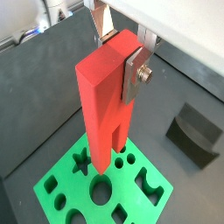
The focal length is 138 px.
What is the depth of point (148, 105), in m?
0.477
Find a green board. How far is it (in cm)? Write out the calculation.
Pixel: (130, 195)
Edges: (40, 178), (165, 178)
Span in the image = 165 - 40 = 125 px
Real span ≈ 29.3 cm
Distance from the camera = focal length × real span / span in the image = 138 × 29.3 / 125 = 32.3 cm
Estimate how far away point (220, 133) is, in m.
0.390
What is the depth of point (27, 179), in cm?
36.6
